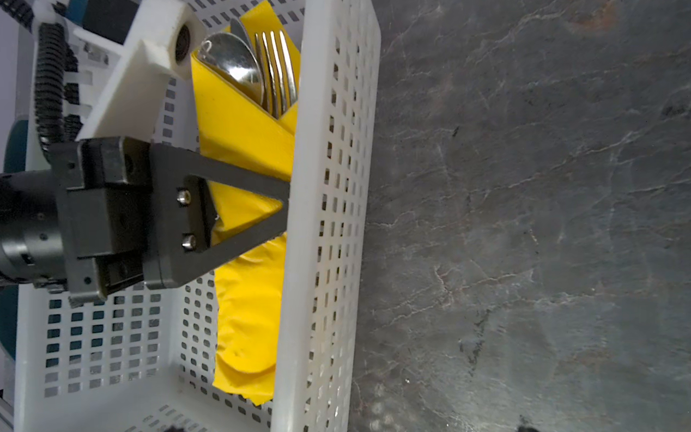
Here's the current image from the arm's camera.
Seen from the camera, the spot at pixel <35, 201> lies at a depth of 182 millimetres.
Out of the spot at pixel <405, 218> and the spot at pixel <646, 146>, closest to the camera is the spot at pixel <646, 146>.
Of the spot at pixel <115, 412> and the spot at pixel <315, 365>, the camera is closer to the spot at pixel <315, 365>.
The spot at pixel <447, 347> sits 201 millimetres from the camera.
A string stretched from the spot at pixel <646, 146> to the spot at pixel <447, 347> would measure 129 millimetres.
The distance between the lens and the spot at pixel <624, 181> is 165 millimetres.
